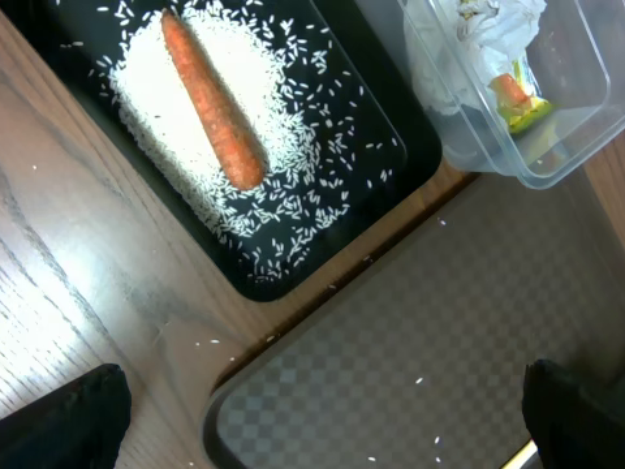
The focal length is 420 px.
Depth of the spot at <166, 321> from the viewer (centimetres)? -> It's roughly 32.5cm from the lens.
Depth of the spot at <301, 110> from the viewer (centimetres)? -> It's roughly 32.4cm from the lens.
Depth of the spot at <259, 447> from the viewer (centimetres)? -> It's roughly 35.2cm from the lens.
Depth of the spot at <119, 414> from the viewer (centimetres)? -> It's roughly 9.3cm from the lens.
